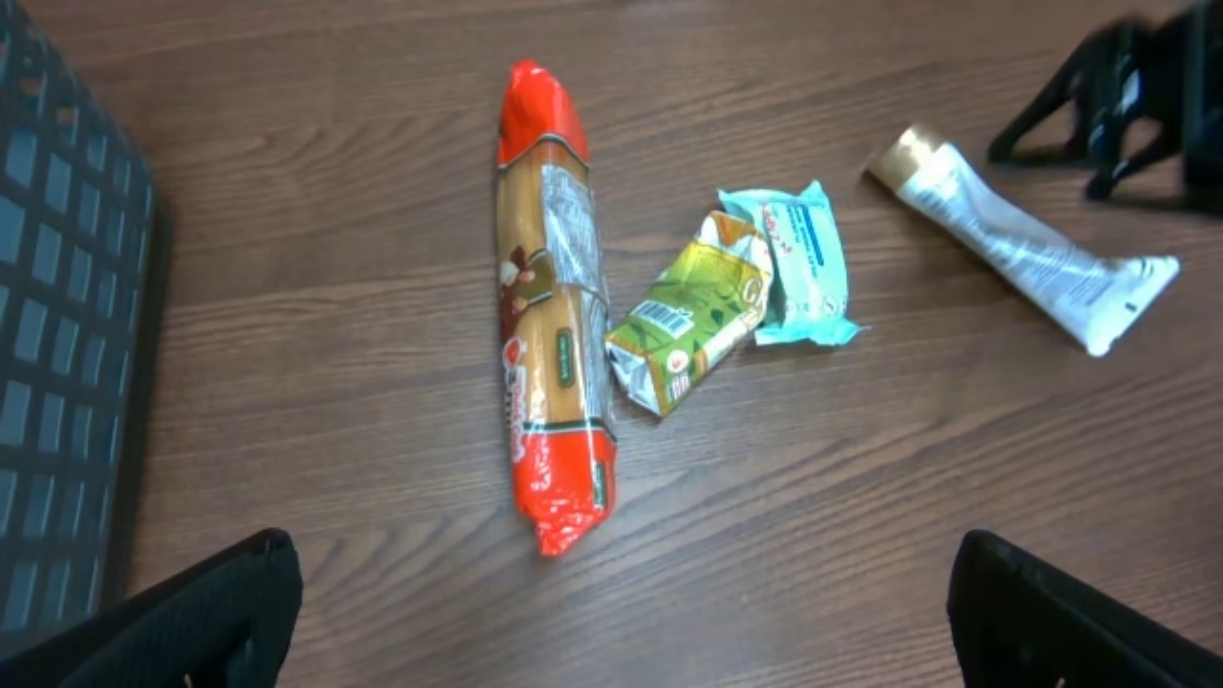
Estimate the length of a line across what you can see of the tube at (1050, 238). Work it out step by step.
True size ≈ 19.2 cm
Edge pixels: (915, 126), (1140, 312)
Size in pixels = √((1140 - 915)² + (312 - 126)²) = 292 px
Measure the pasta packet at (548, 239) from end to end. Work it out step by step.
True size ≈ 28.6 cm
Edge pixels: (538, 66), (568, 547)
Size in pixels = √((568 - 538)² + (547 - 66)²) = 482 px
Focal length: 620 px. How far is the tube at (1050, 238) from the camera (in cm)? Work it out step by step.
Depth = focal length × true size / size in pixels = 620 × 19.2 / 292 = 40.8 cm
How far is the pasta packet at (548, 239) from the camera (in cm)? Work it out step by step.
Depth = focal length × true size / size in pixels = 620 × 28.6 / 482 = 36.8 cm
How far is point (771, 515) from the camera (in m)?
0.39
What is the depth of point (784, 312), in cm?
38.6
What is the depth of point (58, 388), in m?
0.28
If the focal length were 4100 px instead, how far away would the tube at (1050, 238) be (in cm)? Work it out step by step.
Depth = focal length × true size / size in pixels = 4100 × 19.2 / 292 = 269.6 cm
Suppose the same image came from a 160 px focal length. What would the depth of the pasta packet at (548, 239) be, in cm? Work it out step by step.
Depth = focal length × true size / size in pixels = 160 × 28.6 / 482 = 9.5 cm
